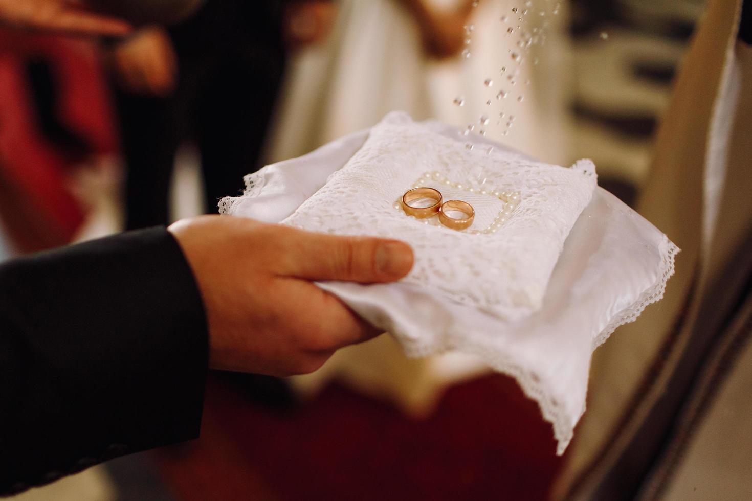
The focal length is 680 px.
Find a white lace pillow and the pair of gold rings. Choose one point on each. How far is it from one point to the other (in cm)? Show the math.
White lace pillow: at (513, 348), depth ~ 30.9 cm
Pair of gold rings: at (438, 208), depth ~ 35.9 cm
Offset across the image ~ 7.3 cm
Depth offset = 35.9 - 30.9 = 5.0 cm
Total distance = sqrt(offset across the image**2 + depth offset**2) = sqrt(7.3**2 + 5.0**2) = 8.8 cm
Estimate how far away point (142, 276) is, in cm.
35.7
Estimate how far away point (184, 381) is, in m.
0.371
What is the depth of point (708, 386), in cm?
45.6
